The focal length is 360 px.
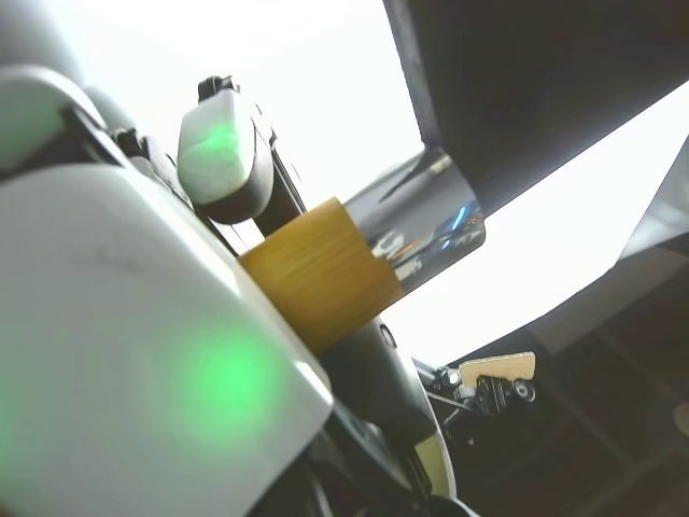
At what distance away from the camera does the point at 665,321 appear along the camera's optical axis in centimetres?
161.4

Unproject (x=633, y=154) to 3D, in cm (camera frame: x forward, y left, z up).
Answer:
(41.0, -32.6, 16.0)

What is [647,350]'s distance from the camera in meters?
1.616

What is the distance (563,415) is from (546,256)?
1.525 meters

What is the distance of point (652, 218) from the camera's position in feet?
1.769

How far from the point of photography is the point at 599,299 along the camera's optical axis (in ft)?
5.378

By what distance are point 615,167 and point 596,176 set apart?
27 millimetres

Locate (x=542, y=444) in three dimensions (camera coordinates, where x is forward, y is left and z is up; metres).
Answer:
(1.666, -0.873, -0.736)

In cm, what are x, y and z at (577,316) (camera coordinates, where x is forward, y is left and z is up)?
(165.5, -103.1, -12.5)

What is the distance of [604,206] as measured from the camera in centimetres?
47.0

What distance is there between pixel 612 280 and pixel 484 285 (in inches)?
59.69

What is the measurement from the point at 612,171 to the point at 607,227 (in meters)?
0.126

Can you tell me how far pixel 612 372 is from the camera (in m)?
1.645

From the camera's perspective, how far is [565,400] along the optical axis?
1.694m

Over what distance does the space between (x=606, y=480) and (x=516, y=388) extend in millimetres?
1706

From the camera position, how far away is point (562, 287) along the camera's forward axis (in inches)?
23.79

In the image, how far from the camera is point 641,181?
45.9 centimetres

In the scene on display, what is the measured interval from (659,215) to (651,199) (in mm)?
51
